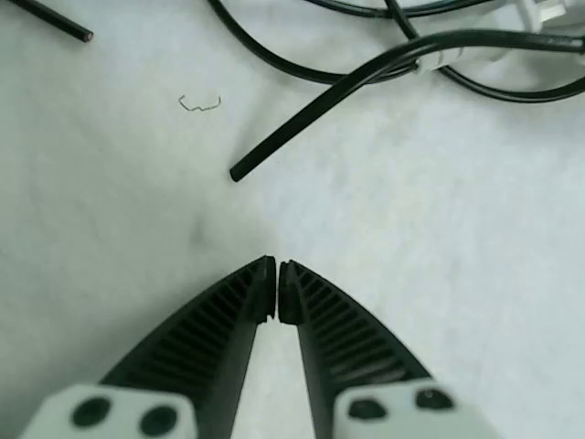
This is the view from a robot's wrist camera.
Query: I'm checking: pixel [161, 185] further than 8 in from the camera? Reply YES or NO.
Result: NO
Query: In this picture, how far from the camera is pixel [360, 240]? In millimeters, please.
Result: 140 mm
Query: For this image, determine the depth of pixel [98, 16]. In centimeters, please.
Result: 12.6 cm
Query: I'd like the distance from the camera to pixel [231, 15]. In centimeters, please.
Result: 13.3 cm
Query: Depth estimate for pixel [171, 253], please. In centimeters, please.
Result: 12.9 cm
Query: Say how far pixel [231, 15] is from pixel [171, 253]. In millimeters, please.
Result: 79 mm
